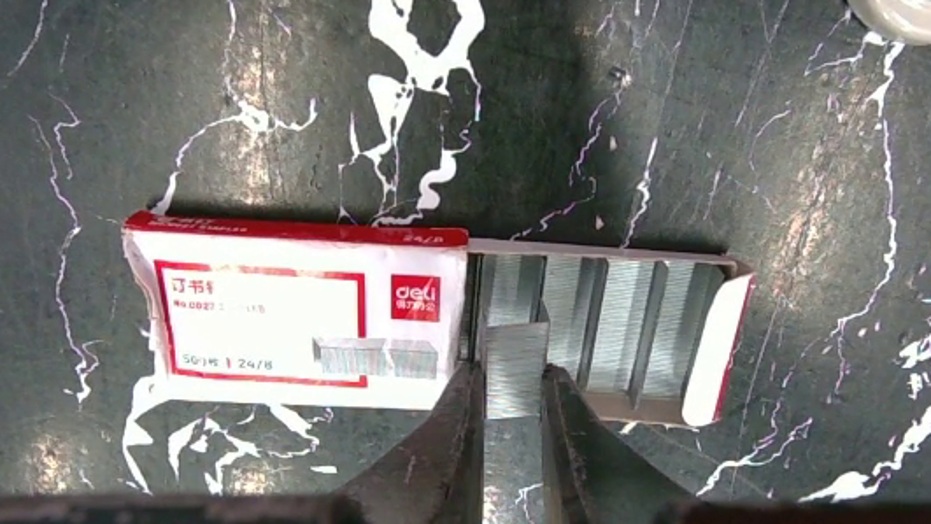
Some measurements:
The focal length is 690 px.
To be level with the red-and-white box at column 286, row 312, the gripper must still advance 8 mm.
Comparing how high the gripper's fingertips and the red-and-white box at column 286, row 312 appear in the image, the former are lower.
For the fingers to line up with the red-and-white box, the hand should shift 48 mm left.
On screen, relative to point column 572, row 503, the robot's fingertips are higher.
